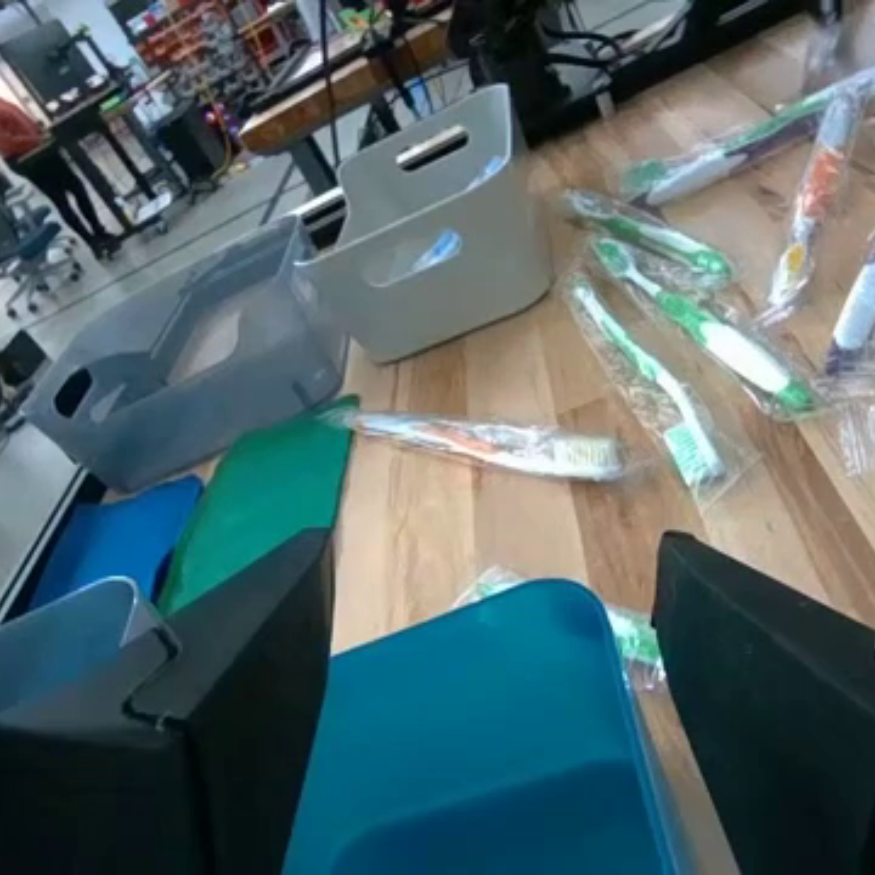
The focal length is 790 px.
how far sideways is the green toothbrush at <689, 446> from the tool tip
Round it. Say it as you would aloud.

Nine centimetres to the right

Distance, please: fingertips to the teal bin at <484, 774>. Round it. Say it as you would aloud.

Fifteen centimetres

How far should the end effector advance along its axis to be level with the green toothbrush at <689, 446>? Round it. Say it as you would aloud.

Nineteen centimetres

